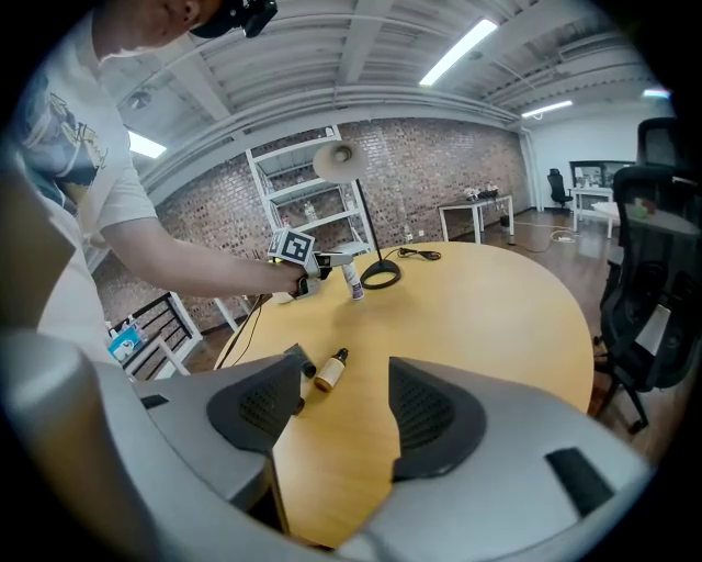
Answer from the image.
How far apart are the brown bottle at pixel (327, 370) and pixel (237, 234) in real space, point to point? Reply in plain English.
Somewhere around 259.5 centimetres.

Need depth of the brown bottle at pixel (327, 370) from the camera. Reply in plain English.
24.2 centimetres.

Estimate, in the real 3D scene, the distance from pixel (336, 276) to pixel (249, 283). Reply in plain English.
About 45.9 centimetres apart.

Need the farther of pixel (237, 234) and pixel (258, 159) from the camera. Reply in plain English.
Looks like pixel (237, 234).

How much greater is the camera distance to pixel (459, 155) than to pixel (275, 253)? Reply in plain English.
That's about 212.7 centimetres.

